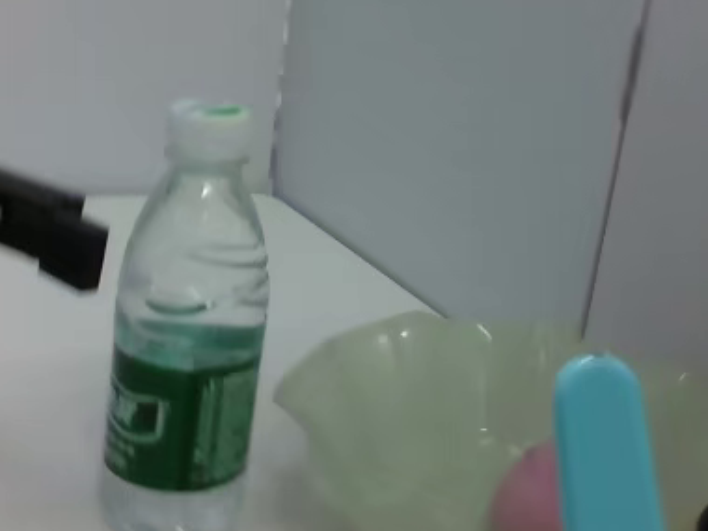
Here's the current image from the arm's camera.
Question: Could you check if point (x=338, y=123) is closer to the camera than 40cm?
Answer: no

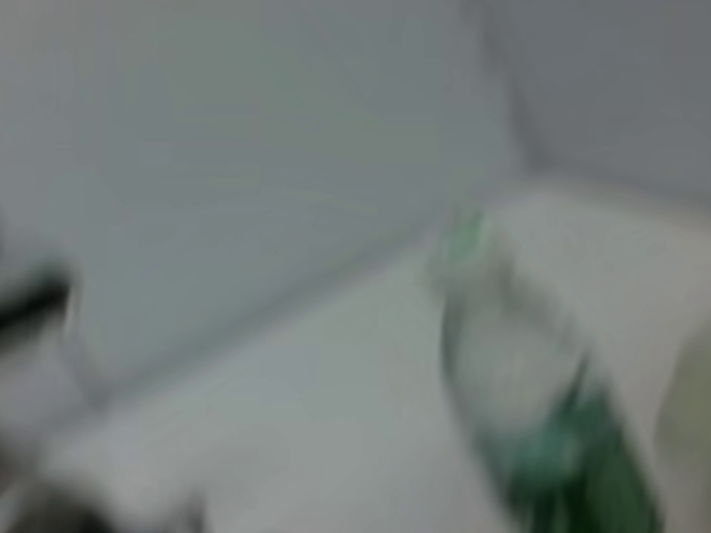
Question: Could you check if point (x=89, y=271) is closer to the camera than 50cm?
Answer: no

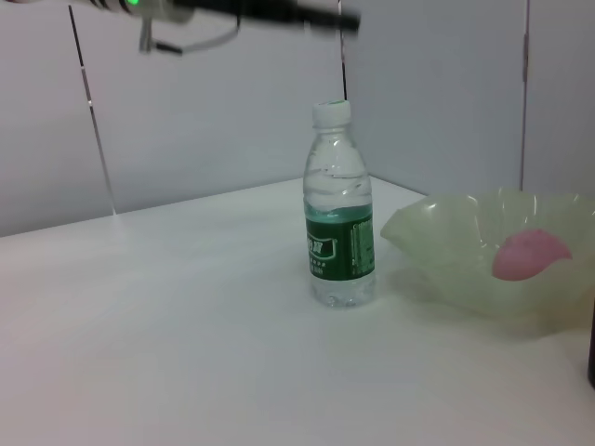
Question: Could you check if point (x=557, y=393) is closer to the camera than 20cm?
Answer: no

